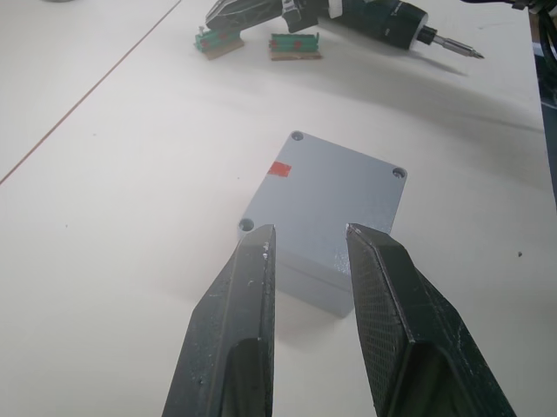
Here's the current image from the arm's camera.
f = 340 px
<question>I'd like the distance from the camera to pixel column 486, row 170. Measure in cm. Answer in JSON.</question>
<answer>{"result_cm": 27}</answer>
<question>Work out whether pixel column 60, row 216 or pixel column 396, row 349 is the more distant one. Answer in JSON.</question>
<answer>{"result": "pixel column 60, row 216"}</answer>
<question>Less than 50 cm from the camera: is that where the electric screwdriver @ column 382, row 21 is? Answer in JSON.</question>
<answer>{"result": true}</answer>
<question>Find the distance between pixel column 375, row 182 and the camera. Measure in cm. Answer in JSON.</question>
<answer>{"result_cm": 18}</answer>
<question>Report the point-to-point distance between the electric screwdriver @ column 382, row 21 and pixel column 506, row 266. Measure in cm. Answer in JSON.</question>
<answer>{"result_cm": 26}</answer>
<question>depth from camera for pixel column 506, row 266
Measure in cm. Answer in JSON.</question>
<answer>{"result_cm": 22}</answer>
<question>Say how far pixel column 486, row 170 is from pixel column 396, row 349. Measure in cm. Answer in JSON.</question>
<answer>{"result_cm": 26}</answer>
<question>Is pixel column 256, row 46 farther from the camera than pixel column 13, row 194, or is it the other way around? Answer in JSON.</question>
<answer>{"result": "pixel column 256, row 46"}</answer>
